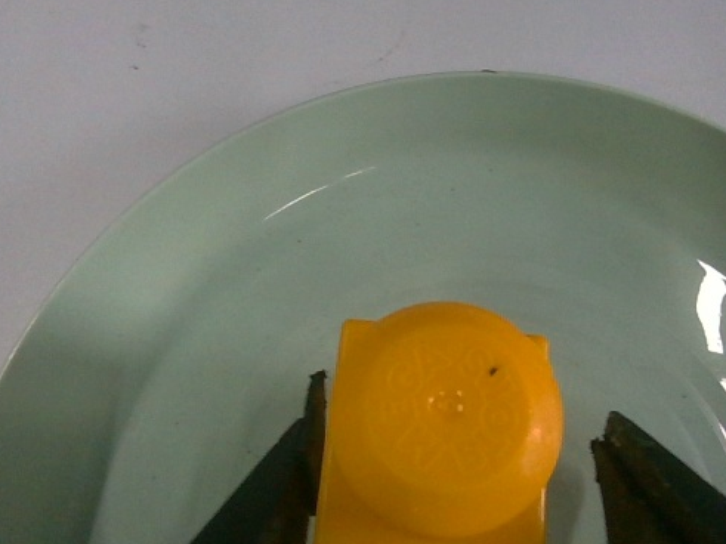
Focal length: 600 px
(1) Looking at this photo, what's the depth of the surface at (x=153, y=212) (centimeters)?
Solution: 12.2 centimeters
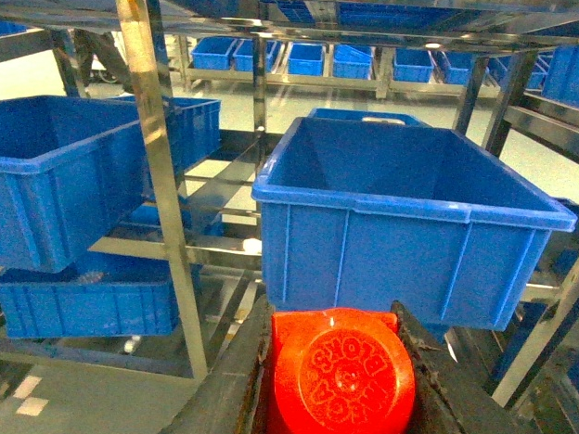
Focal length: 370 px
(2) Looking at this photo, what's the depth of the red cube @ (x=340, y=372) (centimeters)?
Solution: 7.2 centimeters
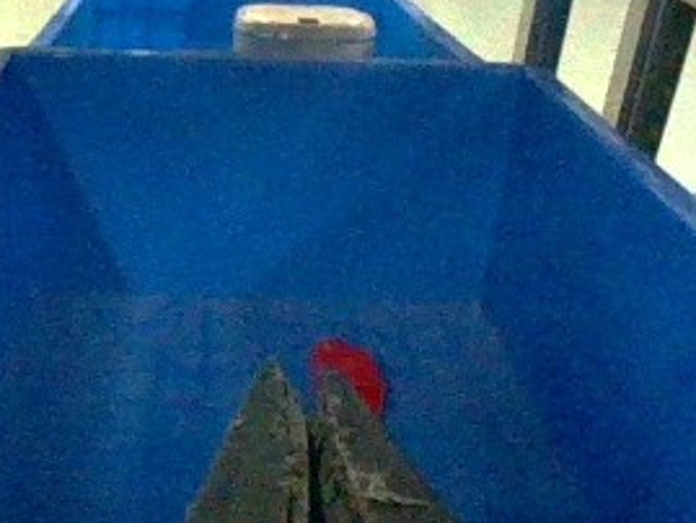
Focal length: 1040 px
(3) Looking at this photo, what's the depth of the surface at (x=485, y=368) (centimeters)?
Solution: 67.3 centimeters
